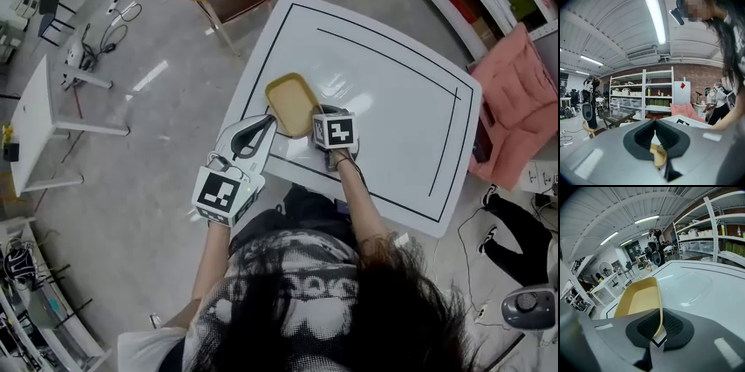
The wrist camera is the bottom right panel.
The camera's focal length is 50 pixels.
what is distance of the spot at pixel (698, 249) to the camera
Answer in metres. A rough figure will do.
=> The spot at pixel (698, 249) sits about 1.16 metres away.
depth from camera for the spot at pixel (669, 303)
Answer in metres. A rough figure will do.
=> Looks like 0.15 metres.
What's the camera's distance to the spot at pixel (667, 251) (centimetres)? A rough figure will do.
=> Its depth is about 194 centimetres.
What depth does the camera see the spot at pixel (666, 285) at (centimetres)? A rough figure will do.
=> Close to 21 centimetres.
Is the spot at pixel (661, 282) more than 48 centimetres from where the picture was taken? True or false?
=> False
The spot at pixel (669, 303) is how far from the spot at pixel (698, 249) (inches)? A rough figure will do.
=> Looks like 76 inches.
